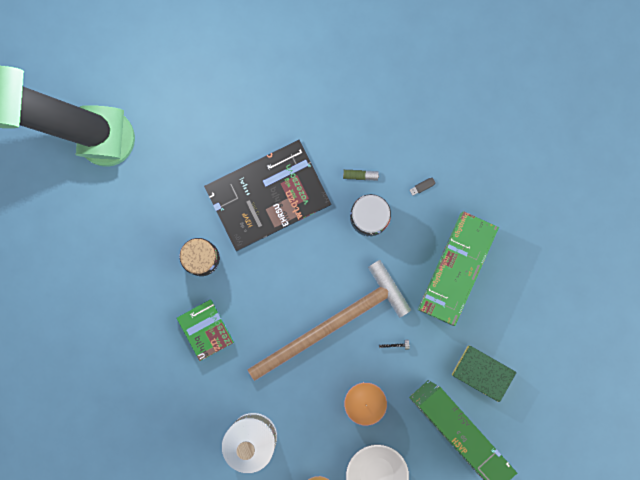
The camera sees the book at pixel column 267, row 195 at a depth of 9.6 feet.
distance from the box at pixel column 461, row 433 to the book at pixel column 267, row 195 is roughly 2.0 feet
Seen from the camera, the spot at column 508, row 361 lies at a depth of 9.6 feet.
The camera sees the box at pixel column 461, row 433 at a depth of 8.6 feet.
